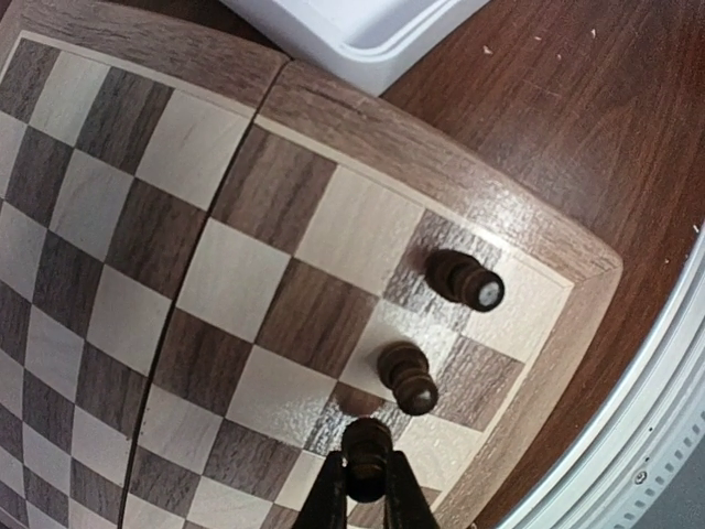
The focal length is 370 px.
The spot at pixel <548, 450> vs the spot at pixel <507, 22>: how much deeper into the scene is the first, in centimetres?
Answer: 3.5
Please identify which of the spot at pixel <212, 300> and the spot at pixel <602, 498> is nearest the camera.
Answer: spot at pixel <212, 300>
